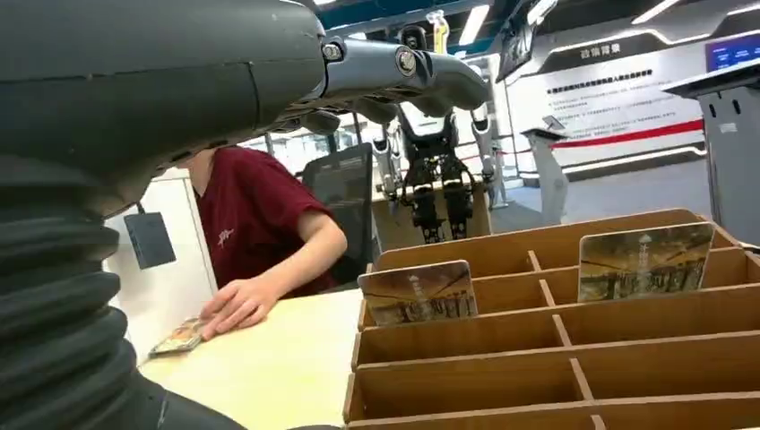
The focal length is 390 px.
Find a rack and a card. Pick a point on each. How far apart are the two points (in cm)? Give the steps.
Rack: pixel (552, 363), depth ≈ 16.4 cm
Card: pixel (423, 293), depth ≈ 18.4 cm
Gap across the image ≈ 6.0 cm
Depth gap = 18.4 − 16.4 = 2.0 cm
Total distance = √(gap across the image² + depth gap²) = √(6.0² + 2.0²) = 6.3 cm
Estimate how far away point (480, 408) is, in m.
0.17
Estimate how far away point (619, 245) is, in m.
0.17
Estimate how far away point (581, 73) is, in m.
4.20
